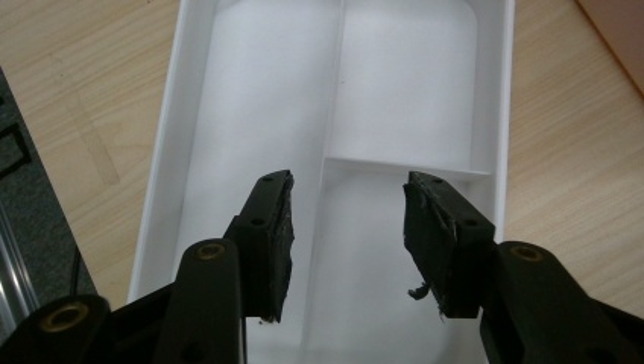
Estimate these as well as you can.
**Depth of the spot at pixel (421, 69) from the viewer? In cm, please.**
18cm

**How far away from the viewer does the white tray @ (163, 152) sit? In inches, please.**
6in

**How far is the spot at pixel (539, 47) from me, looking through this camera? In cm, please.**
18cm

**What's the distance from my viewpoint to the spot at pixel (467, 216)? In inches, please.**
3in

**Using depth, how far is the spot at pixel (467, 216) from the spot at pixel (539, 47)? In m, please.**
0.15m

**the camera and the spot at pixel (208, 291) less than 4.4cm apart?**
no

